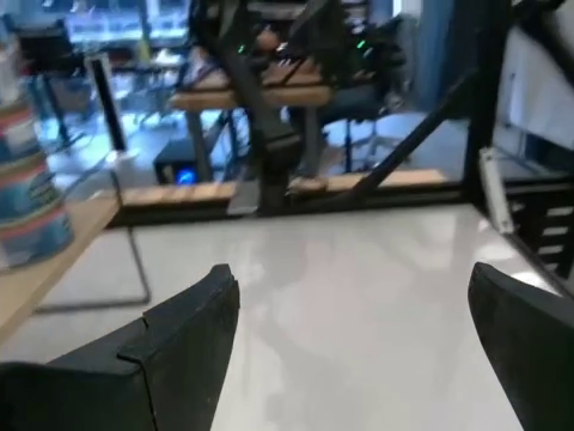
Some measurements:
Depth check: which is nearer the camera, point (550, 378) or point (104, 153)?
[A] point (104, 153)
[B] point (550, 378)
B
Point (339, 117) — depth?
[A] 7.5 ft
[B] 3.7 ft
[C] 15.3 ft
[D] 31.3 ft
A
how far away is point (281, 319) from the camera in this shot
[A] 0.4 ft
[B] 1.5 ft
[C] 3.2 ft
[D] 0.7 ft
B
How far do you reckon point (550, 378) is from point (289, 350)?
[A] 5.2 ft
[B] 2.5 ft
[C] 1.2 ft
C
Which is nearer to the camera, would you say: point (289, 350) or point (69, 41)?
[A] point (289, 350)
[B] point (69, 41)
A
